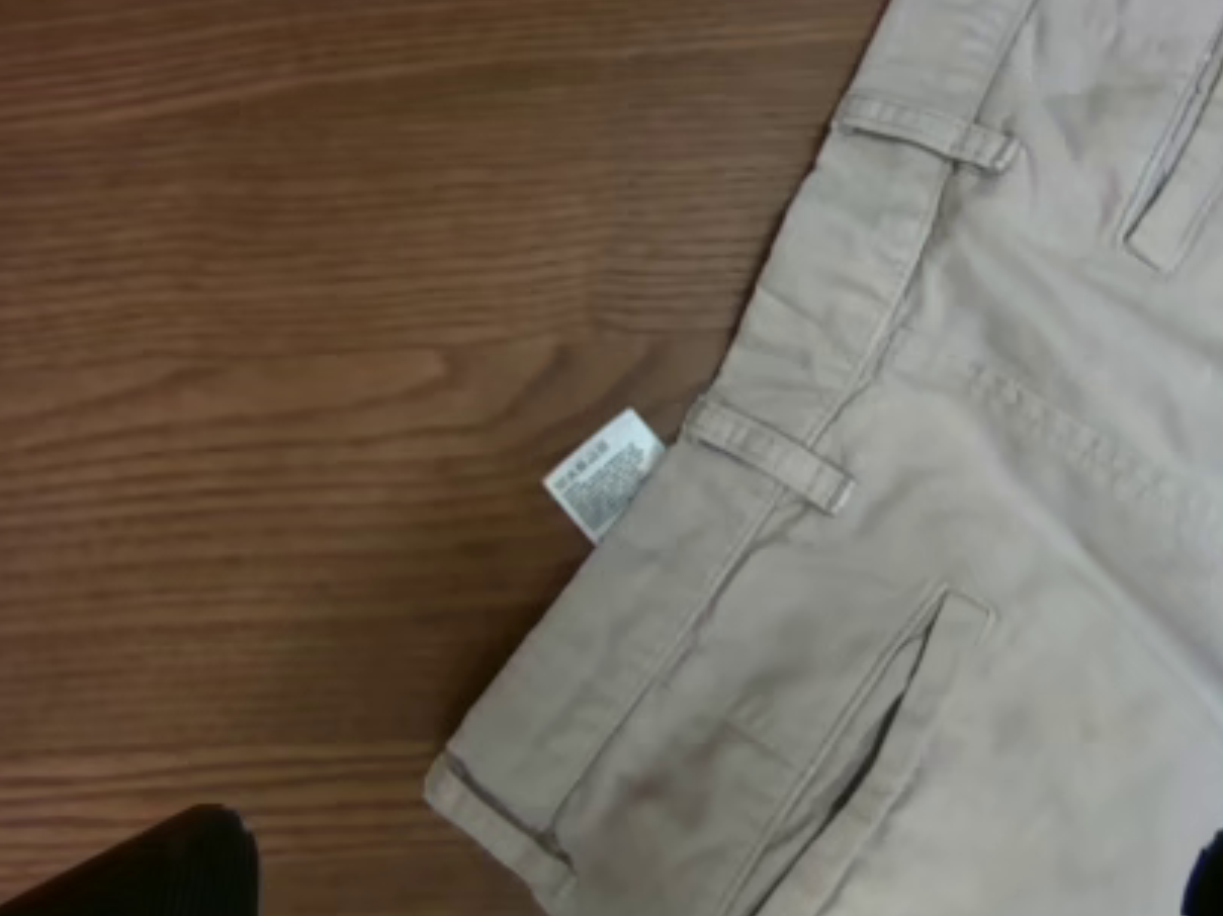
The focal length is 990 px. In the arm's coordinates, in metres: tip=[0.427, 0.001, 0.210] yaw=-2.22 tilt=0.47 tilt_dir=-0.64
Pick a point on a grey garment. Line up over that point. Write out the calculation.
Grey garment: pixel (1154, 532)
Where the gripper would land: (726, 631)
Error right in the picture ~ 0.134 m
Error up in the picture ~ 0.033 m
Picture right, in the arm's axes = (cos(yaw), sin(yaw)) = (cos(-2.22), sin(-2.22)) = (-0.605, -0.797)
Picture up, in the arm's axes = (-sin(yaw), cos(yaw)) = (0.797, -0.605)
Move = error right * picture right + error up * picture up = 0.134 * (-0.605, -0.797) + 0.033 * (0.797, -0.605) = (-0.055, -0.127) m
New position = tip + move = (0.427, 0.001) + (-0.055, -0.127) = (0.372, -0.126) m
Length of the move = sqrt((-0.055)**2 + (-0.127)**2) = 0.138 m
Already lined up (within 0.02 m)? 0.138 >= 0.02, so no
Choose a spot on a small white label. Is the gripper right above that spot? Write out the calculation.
Small white label: pixel (593, 483)
Where the gripper would land: (726, 631)
Error right in the picture ~ -0.043 m
Error up in the picture ~ 0.047 m
Picture right, in the arm's axes = (cos(yaw), sin(yaw)) = (cos(-2.22), sin(-2.22)) = (-0.605, -0.797)
Picture up, in the arm's axes = (-sin(yaw), cos(yaw)) = (0.797, -0.605)
Move = error right * picture right + error up * picture up = -0.043 * (-0.605, -0.797) + 0.047 * (0.797, -0.605) = (0.063, 0.006) m
New position = tip + move = (0.427, 0.001) + (0.063, 0.006) = (0.490, 0.007) m
Length of the move = sqrt(0.063**2 + 0.006**2) = 0.063 m
Lined up (within 0.02 m)? 0.063 >= 0.02, so no
